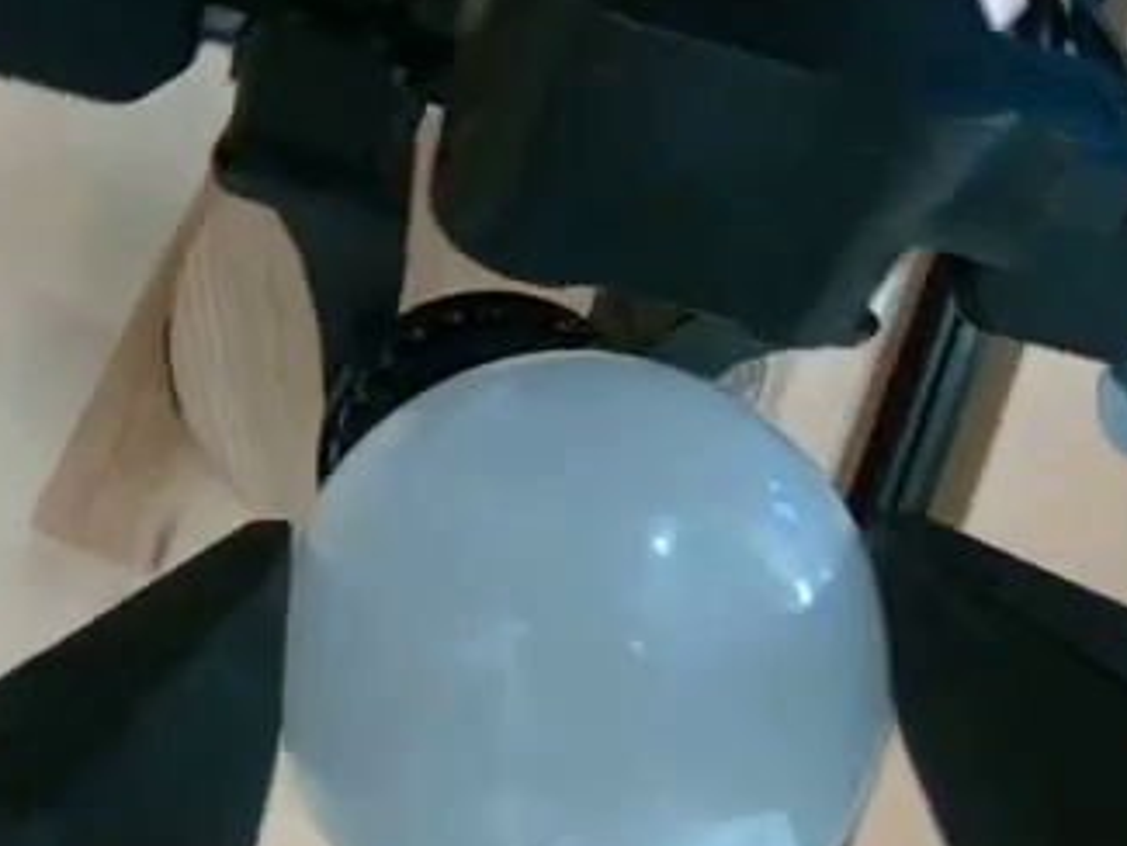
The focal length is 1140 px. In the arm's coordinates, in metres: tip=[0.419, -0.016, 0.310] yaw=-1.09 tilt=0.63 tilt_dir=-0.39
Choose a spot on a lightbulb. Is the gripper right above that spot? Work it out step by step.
Lightbulb: at (587, 663)
Spot straight below the gripper: (613, 570)
Gap right in the image ≈ -0.010 m
Gap up in the image ≈ -0.006 m
Image right, in the arm's axes = (cos(yaw), sin(yaw)) = (cos(-1.09), sin(-1.09)) = (0.462, -0.887)
Image up, in the arm's axes = (-sin(yaw), cos(yaw)) = (0.887, 0.462)
Move = gap right * image right + gap up * image up = -0.010 * (0.462, -0.887) + (-0.006) * (0.887, 0.462) = (-0.010, 0.006) m
Goal = tip + move = (0.419, -0.016) + (-0.010, 0.006) = (0.409, -0.010) m
Length of the move = sqrt((-0.010)^2 + 0.006^2) = 0.012 m
Lined up (within 0.02 m)? 0.012 < 0.02, so yes
